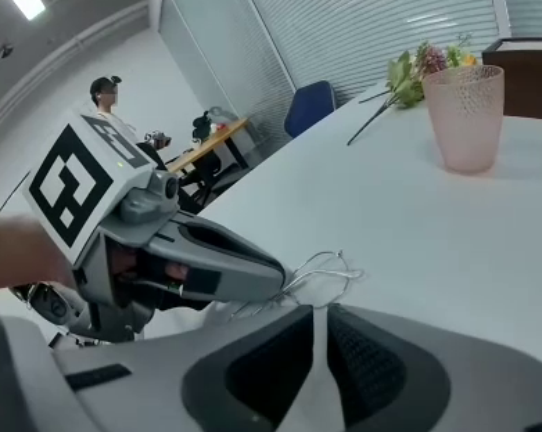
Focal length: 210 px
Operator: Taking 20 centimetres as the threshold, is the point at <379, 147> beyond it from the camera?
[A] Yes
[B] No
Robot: [A] Yes
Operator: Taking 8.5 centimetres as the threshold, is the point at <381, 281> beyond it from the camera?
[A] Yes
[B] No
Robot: [A] Yes
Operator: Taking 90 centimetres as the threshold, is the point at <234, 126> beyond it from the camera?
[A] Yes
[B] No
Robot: [A] Yes
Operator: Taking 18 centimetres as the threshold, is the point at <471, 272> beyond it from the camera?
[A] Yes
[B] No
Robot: [B] No
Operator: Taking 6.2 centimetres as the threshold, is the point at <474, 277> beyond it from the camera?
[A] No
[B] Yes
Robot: [B] Yes
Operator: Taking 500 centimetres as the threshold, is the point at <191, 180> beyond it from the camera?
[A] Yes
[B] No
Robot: [B] No
